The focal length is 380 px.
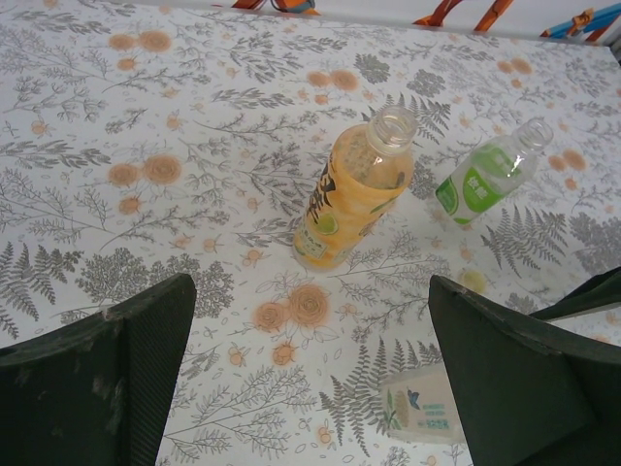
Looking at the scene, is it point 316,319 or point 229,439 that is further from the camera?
point 316,319

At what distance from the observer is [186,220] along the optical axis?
1.332 feet

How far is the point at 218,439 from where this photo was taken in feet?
1.075

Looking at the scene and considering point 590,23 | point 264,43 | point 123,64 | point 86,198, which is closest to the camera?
point 86,198

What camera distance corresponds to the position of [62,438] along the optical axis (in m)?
0.073

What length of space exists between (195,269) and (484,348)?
12.83 inches

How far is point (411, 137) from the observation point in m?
0.244

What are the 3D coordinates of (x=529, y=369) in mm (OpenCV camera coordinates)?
(48, 29, 82)

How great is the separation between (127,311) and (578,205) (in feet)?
2.112

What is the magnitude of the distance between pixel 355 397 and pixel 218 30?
0.511 m

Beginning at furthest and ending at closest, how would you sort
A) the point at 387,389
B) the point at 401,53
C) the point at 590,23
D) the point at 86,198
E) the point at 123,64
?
the point at 590,23 → the point at 401,53 → the point at 123,64 → the point at 86,198 → the point at 387,389

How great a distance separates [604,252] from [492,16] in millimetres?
476

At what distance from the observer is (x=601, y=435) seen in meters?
0.063

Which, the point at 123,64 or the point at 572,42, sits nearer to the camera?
the point at 123,64

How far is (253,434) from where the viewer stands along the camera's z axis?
0.336m

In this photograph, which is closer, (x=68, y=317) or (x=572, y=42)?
(x=68, y=317)

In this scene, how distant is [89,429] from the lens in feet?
0.267

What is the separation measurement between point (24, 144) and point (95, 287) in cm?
18.3

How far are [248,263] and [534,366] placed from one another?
33.9cm

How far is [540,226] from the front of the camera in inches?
20.51

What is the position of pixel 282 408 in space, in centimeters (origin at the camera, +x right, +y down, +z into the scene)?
(-2.2, 16.1, 35.0)

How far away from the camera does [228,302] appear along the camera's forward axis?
14.94 inches

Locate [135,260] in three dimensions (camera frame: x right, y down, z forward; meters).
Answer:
(-0.170, 0.027, 0.376)
